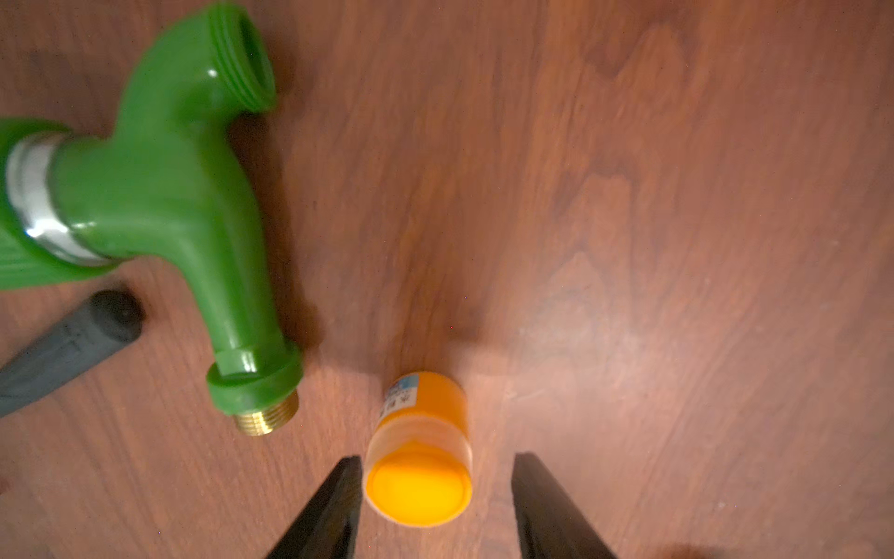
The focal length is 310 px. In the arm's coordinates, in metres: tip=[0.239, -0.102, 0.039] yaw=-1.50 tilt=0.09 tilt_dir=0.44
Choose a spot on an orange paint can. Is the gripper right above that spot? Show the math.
Orange paint can: pixel (418, 479)
Going straight down, the gripper lands at: (441, 462)
Gap right in the image ≈ -0.006 m
Gap up in the image ≈ 0.004 m
Image right, in the arm's axes = (cos(yaw), sin(yaw)) = (cos(-1.50), sin(-1.50)) = (0.071, -0.997)
Image up, in the arm's axes = (-sin(yaw), cos(yaw)) = (0.997, 0.071)
Move = gap right · image right + gap up · image up = -0.006 · (0.071, -0.997) + 0.004 · (0.997, 0.071) = (0.004, 0.006) m
Goal = tip + move = (0.239, -0.102) + (0.004, 0.006) = (0.243, -0.096) m
Length of the move = √(0.004² + 0.006²) = 0.007 m
Lined up (within 0.02 m)? 0.007 < 0.02, so yes
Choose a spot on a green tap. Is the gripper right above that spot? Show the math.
Green tap: pixel (159, 194)
Going straight down, the gripper lands at: (441, 462)
Gap right in the image ≈ -0.066 m
Gap up in the image ≈ 0.074 m
Image right, in the arm's axes = (cos(yaw), sin(yaw)) = (cos(-1.50), sin(-1.50)) = (0.071, -0.997)
Image up, in the arm's axes = (-sin(yaw), cos(yaw)) = (0.997, 0.071)
Move = gap right · image right + gap up · image up = -0.066 · (0.071, -0.997) + 0.074 · (0.997, 0.071) = (0.069, 0.071) m
Goal = tip + move = (0.239, -0.102) + (0.069, 0.071) = (0.308, -0.031) m
Length of the move = √(0.069² + 0.071²) = 0.099 m
Lined up (within 0.02 m)? 0.099 ≥ 0.02, so no
